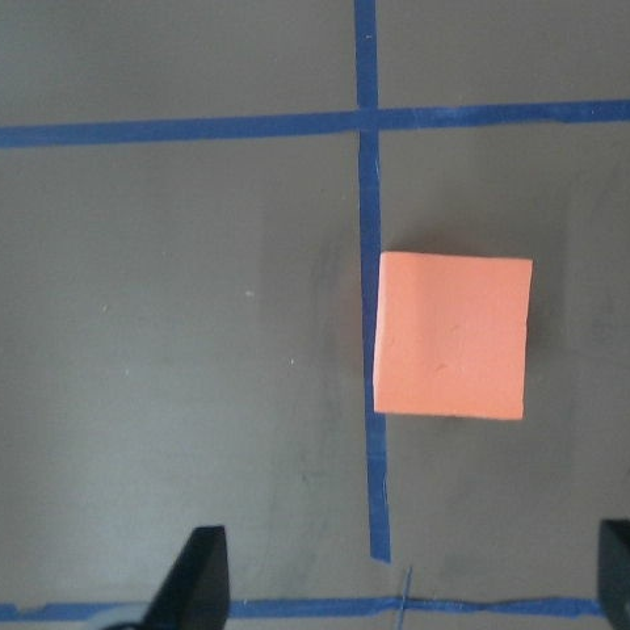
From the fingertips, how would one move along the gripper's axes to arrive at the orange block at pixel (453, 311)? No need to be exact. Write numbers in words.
Twenty-two millimetres right, fifty-two millimetres up, eighty-two millimetres forward
